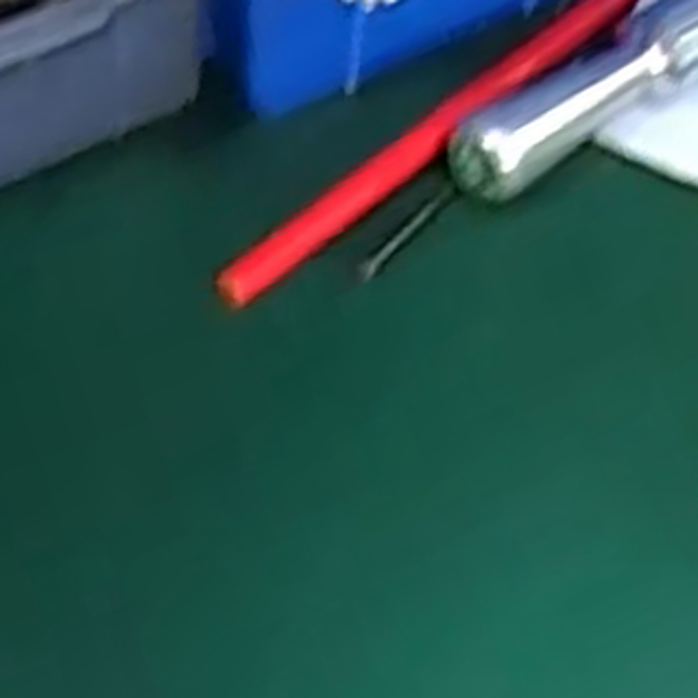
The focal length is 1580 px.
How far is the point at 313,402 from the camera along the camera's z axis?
36.3 centimetres

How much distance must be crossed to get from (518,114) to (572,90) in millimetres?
18

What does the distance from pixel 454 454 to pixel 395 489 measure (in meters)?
0.016

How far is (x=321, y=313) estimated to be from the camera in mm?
371

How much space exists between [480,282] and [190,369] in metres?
0.073

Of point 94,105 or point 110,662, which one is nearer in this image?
point 110,662

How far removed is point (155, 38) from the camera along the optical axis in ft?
1.208

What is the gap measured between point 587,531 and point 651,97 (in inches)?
4.64

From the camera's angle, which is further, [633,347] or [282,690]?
[633,347]

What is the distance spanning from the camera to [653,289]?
15.15 inches

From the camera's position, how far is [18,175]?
38.6 cm

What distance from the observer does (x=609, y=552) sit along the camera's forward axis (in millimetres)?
354

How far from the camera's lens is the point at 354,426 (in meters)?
0.361

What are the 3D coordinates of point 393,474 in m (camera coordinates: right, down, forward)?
(0.010, 0.028, 0.358)

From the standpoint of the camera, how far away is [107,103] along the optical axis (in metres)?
0.380

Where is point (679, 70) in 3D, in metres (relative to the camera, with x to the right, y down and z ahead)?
(0.083, -0.070, 0.408)

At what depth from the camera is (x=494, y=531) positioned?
354mm

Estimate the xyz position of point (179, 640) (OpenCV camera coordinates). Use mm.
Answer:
(-37, 64, 345)

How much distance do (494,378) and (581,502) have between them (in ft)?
0.116

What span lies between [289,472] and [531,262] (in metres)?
0.080

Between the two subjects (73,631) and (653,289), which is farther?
(653,289)
